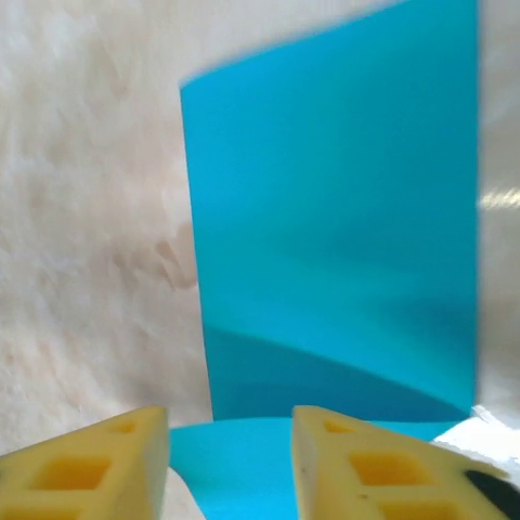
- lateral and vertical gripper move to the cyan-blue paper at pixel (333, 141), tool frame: Right 2.8cm, then up 5.2cm.
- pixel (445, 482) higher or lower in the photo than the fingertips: Lower.
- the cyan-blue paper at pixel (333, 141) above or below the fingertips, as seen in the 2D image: Above.
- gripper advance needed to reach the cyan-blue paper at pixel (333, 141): 5.2cm.
